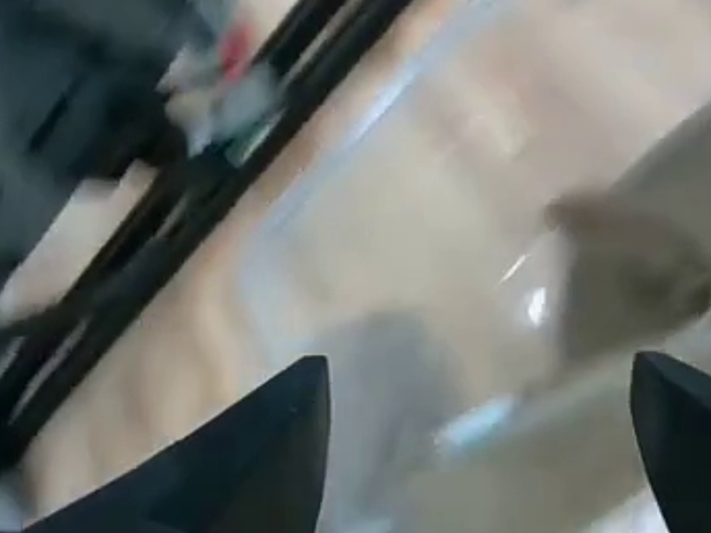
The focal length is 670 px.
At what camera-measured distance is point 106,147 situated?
46.7 cm

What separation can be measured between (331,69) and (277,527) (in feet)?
1.50

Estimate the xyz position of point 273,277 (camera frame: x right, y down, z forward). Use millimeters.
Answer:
(-59, 9, 513)

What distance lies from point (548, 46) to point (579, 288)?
0.496ft

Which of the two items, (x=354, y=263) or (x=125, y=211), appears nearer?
(x=354, y=263)

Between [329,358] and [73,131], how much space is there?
0.22m

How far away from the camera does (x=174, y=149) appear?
495 mm

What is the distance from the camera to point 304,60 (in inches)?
20.31

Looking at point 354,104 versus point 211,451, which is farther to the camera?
point 354,104

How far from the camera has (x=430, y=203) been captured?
0.43 meters

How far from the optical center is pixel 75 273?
2.283 feet

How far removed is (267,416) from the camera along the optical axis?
8.0 cm

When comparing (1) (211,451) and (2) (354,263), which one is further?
(2) (354,263)

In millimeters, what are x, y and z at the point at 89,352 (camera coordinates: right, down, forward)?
(-238, 78, 634)

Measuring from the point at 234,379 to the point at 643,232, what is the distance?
0.32m

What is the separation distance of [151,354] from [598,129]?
1.341ft

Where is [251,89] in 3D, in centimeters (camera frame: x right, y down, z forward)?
(-7.7, -13.4, 52.4)

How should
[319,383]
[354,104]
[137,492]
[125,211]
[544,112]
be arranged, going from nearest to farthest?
[137,492]
[319,383]
[544,112]
[354,104]
[125,211]

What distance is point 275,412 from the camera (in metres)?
0.08

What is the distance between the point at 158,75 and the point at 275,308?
180 millimetres

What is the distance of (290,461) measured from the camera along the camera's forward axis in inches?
3.18

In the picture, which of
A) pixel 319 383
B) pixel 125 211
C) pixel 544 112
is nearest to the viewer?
pixel 319 383

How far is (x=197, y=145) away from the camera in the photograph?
0.50m
